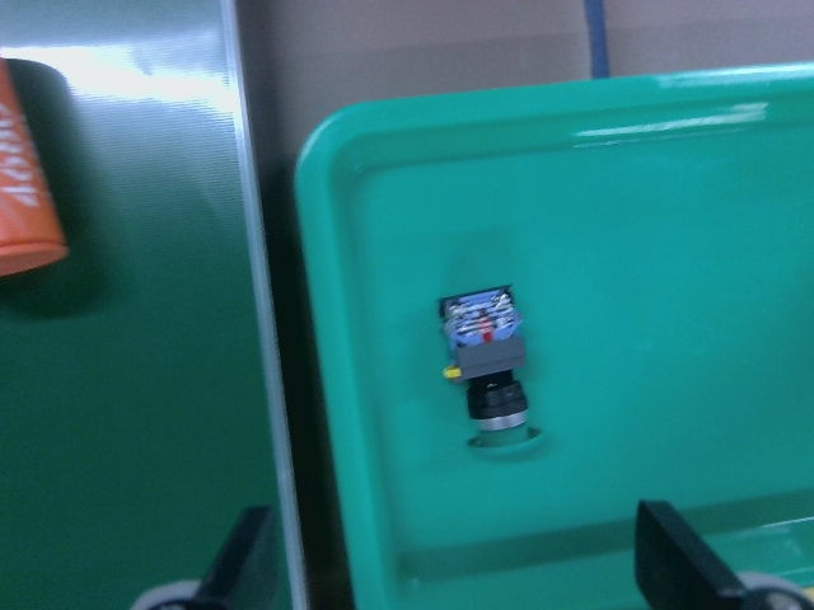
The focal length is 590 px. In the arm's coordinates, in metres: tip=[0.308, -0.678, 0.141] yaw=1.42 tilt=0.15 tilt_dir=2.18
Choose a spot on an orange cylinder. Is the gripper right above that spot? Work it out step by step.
Orange cylinder: pixel (32, 240)
Spot straight below the gripper: (405, 424)
Gap right in the image ≈ -0.135 m
Gap up in the image ≈ 0.084 m
Image right, in the arm's axes = (cos(yaw), sin(yaw)) = (cos(1.42), sin(1.42)) = (0.150, 0.989)
Image up, in the arm's axes = (-sin(yaw), cos(yaw)) = (-0.989, 0.150)
Move = gap right × image right + gap up × image up = -0.135 × (0.150, 0.989) + 0.084 × (-0.989, 0.150) = (-0.103, -0.121) m
Goal = tip + move = (0.308, -0.678) + (-0.103, -0.121) = (0.205, -0.799) m
Length of the move = √((-0.103)² + (-0.121)²) = 0.159 m
Lined up (within 0.02 m)? 0.159 ≥ 0.02, so no
